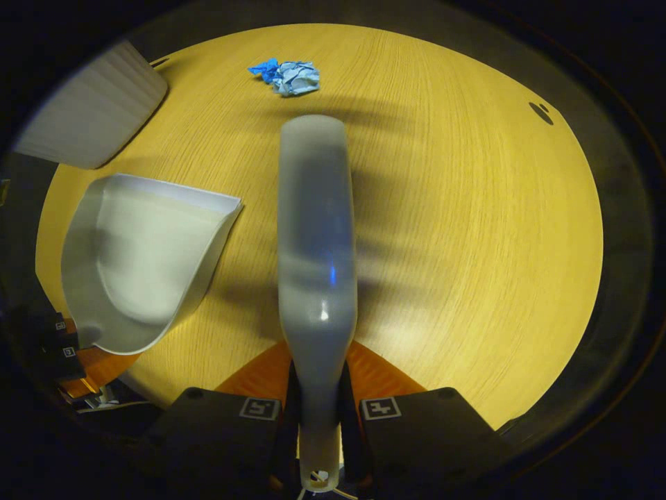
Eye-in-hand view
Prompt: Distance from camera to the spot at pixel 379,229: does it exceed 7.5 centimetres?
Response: yes

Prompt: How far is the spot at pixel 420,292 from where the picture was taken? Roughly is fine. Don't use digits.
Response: sixteen centimetres

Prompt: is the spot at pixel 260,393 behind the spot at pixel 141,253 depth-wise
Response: no

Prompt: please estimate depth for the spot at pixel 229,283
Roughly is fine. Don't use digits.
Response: sixteen centimetres

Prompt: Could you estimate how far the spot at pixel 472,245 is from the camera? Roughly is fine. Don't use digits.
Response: sixteen centimetres

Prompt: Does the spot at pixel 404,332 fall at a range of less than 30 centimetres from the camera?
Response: yes

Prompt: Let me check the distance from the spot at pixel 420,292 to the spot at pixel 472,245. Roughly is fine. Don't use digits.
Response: six centimetres

